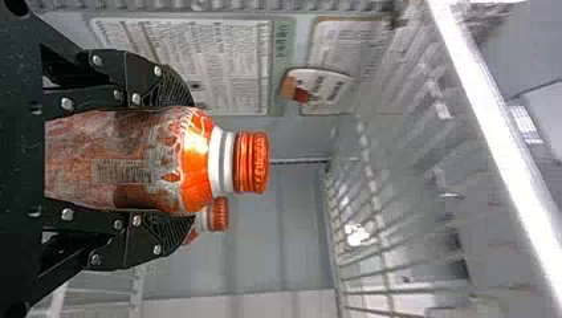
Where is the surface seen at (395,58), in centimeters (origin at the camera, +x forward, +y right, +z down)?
(22.7, 8.7, -7.8)

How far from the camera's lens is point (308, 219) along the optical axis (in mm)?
466

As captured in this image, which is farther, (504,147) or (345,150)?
(345,150)

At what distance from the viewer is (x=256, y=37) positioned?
0.804 ft

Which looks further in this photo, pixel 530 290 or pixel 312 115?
pixel 312 115

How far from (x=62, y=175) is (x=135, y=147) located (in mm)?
39

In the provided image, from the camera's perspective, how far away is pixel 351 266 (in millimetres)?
358

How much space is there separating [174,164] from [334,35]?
0.182 metres

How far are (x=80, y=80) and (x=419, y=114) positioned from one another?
0.202 meters

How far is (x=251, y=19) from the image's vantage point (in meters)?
0.228

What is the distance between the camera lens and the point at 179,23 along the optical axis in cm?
22.8

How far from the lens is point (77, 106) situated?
0.340 feet

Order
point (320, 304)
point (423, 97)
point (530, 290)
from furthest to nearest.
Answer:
point (320, 304), point (423, 97), point (530, 290)

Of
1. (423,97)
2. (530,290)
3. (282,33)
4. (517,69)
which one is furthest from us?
(517,69)

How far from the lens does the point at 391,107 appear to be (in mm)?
238

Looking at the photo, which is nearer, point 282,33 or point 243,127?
point 282,33

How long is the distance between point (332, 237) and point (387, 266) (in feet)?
0.620

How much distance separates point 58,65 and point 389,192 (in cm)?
24.3

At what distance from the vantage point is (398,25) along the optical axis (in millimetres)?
218

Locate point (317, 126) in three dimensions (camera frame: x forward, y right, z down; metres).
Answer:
(0.376, 0.042, -0.041)

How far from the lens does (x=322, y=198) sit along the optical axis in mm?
479

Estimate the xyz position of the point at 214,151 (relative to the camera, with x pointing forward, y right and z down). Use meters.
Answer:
(0.144, -0.036, -0.003)

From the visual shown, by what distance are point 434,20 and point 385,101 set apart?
0.092 meters
